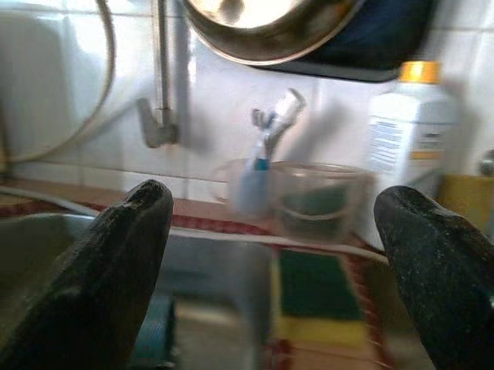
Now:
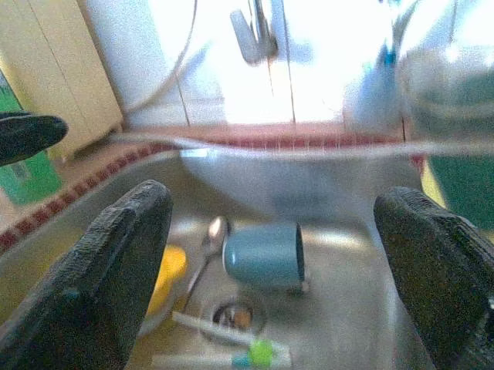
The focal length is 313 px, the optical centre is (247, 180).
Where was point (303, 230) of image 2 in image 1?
[181, 304]
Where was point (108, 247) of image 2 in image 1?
on the gripper
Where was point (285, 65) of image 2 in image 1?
[183, 152]
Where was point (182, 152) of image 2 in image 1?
[65, 216]
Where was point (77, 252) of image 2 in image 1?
on the gripper
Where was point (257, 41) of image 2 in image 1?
[160, 127]
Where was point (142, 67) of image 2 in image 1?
[41, 124]
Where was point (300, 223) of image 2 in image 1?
[178, 298]
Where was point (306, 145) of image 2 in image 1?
[190, 224]
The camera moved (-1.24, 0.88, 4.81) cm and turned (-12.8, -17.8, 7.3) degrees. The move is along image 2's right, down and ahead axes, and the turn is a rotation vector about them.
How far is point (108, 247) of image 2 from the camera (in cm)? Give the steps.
Match in image 1: it moves with the camera, so can't triangulate
Depth by eye: about 6.5 cm
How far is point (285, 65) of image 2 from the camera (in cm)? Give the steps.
Match in image 1: (183, 152)
Lens distortion: small
Without the rotation = (183, 152) rotated by (12.8, 17.8, -7.3) degrees = (273, 82)
Shift in y = 82 - 65 = 17 px
Pixels from centre = 82 - 180 = -98 px
Depth = (focal length * move down - pixels from centre * move ahead) / shift = (313 * 0.88 - (-98) * 4.81) / 17 = (275.44 - (-471.38)) / 17 = 746.82 / 17 = 43.9 cm
